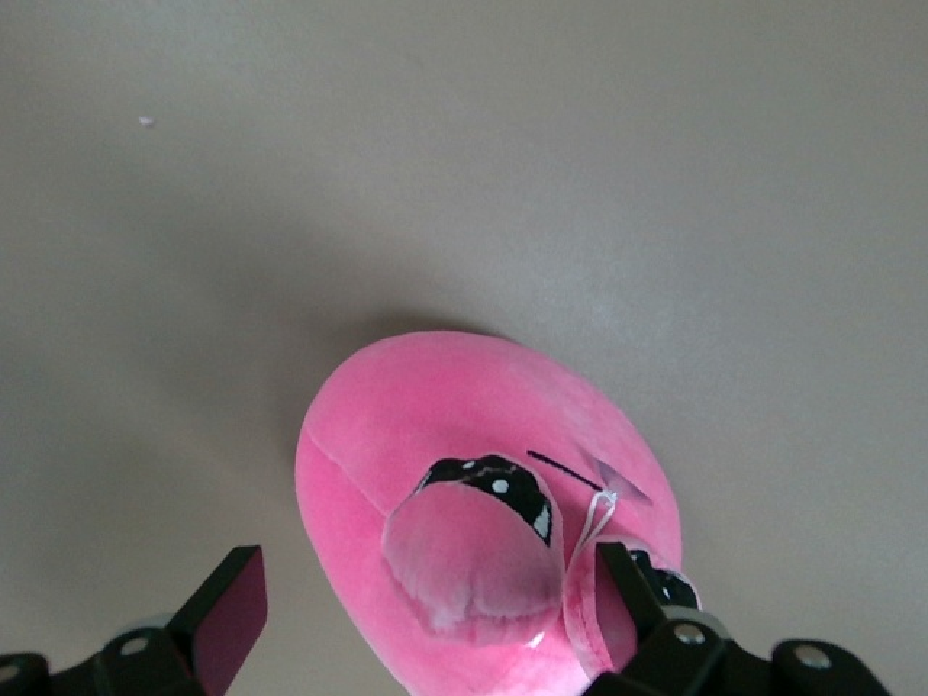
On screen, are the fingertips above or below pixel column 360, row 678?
Above
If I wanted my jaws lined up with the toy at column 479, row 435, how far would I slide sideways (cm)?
Right by 1.7 centimeters
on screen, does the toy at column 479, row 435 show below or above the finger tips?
Above
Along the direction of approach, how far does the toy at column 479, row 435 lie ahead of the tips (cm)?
Approximately 9.4 centimeters
